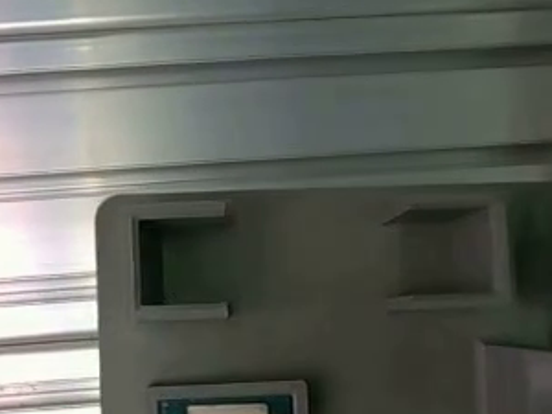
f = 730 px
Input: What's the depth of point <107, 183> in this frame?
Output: 28.0cm
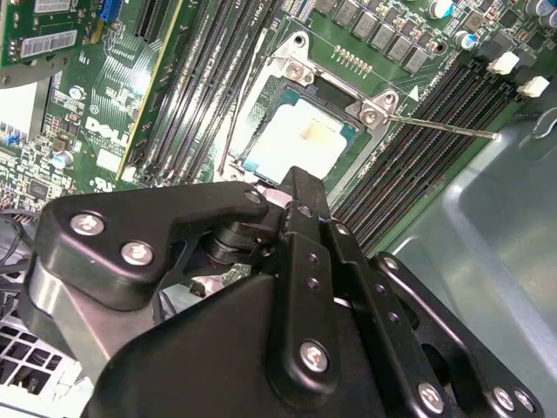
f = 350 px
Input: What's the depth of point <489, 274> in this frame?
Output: 15.8cm
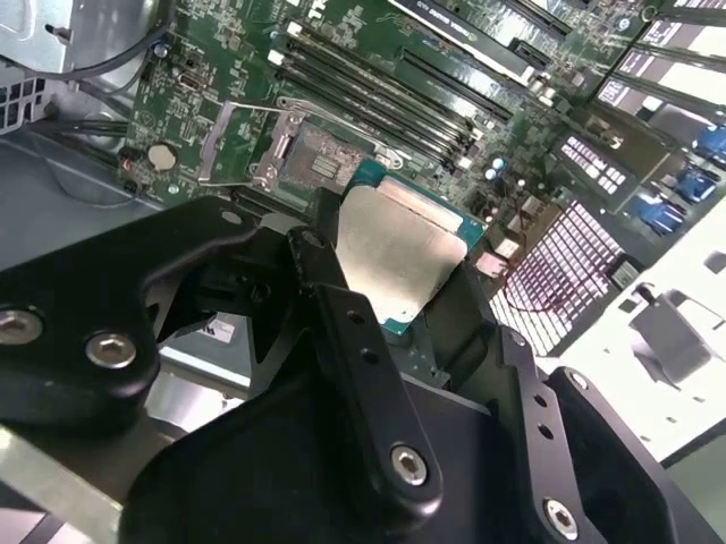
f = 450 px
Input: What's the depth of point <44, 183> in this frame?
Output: 31.7cm
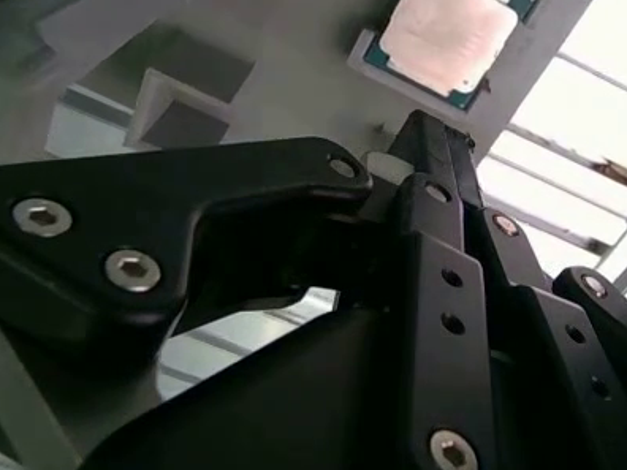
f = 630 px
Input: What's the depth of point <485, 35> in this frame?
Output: 22.8cm
